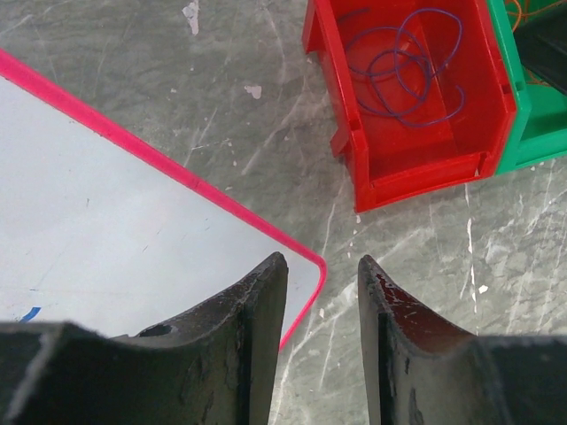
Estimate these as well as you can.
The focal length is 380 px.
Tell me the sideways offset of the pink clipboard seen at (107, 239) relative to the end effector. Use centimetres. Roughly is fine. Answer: 8 cm to the left.
